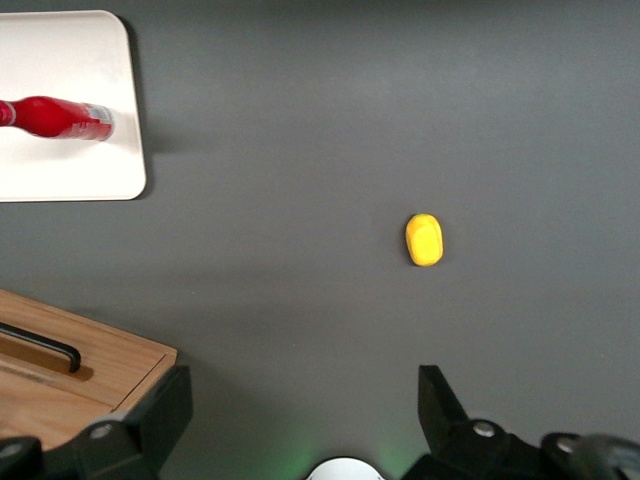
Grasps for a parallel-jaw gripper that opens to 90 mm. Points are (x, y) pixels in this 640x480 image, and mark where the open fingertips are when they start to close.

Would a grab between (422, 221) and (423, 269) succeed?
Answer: No

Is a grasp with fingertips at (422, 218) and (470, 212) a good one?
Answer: No

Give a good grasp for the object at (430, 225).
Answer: [[399, 243], [445, 232]]

